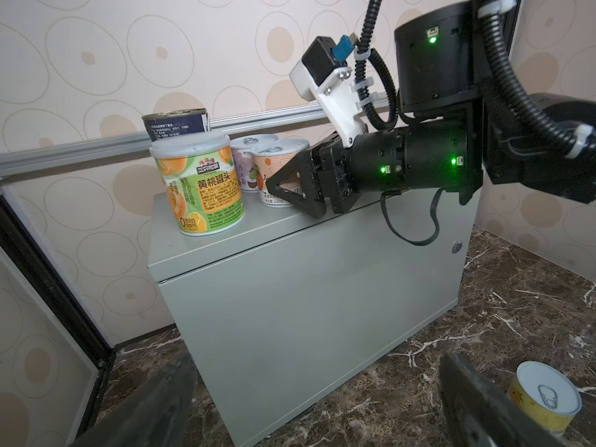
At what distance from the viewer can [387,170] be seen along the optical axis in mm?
221

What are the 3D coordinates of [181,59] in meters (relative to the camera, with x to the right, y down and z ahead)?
(-0.215, -0.286, 0.483)

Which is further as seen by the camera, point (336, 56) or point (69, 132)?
point (69, 132)

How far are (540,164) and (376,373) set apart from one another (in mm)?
441

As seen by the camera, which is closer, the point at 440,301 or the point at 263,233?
the point at 263,233

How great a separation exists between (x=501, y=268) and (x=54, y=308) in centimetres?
105.8

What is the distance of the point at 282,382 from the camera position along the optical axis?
1.270ft

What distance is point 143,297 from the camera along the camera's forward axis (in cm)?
64.0

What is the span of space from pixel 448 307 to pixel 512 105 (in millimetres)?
521

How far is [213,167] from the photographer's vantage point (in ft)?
0.83

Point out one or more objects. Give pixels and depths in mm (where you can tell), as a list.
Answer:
- black cable (420, 243)
- small round lock (456, 248): 480 mm

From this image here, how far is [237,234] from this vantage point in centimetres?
26.9

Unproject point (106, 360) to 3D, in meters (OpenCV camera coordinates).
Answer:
(-0.447, 0.302, 0.627)

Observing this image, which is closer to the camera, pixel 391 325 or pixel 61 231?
pixel 391 325

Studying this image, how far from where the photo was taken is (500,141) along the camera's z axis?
0.16m

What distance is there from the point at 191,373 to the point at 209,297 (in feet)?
0.64

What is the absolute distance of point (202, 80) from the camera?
0.51m

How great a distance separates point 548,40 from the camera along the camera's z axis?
0.59 m
